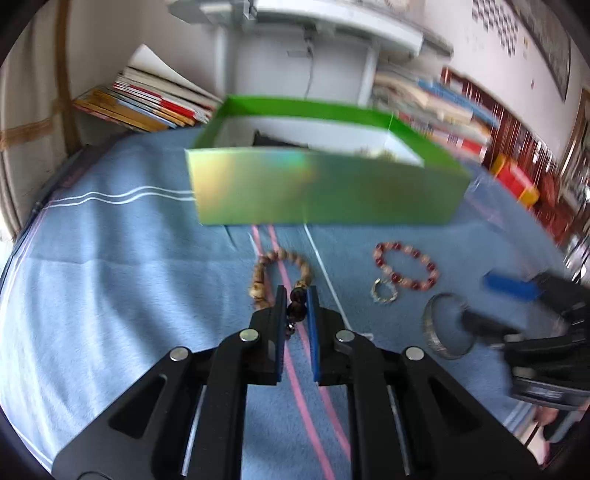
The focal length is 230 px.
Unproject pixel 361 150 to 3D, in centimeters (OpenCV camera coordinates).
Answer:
(10.7, -13.4, 33.5)

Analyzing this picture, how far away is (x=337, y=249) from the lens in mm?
191

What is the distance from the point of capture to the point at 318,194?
0.599 ft

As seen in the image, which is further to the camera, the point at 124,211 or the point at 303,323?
the point at 124,211

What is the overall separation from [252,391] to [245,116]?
1.094ft

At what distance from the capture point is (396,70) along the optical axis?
0.352 metres

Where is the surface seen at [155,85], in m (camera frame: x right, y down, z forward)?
(-0.240, -0.255, 0.273)

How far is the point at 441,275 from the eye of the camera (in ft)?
0.593

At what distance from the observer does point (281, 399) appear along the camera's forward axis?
0.339ft

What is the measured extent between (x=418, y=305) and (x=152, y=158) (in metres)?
0.369

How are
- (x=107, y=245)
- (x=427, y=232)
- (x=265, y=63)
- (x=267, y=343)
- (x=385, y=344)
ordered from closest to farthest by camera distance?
(x=267, y=343) → (x=385, y=344) → (x=107, y=245) → (x=427, y=232) → (x=265, y=63)

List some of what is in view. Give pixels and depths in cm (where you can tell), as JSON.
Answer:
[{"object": "tan wooden bead bracelet", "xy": [260, 271]}, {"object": "blue cloth", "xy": [129, 277], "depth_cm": 14.2}]

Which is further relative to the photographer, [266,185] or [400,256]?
[400,256]

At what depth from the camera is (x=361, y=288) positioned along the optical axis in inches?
6.47

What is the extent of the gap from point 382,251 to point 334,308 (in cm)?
7.5

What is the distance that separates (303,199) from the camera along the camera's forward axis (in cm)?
18.5

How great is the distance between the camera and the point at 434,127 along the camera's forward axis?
388 mm

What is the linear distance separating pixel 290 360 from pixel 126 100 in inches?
18.31
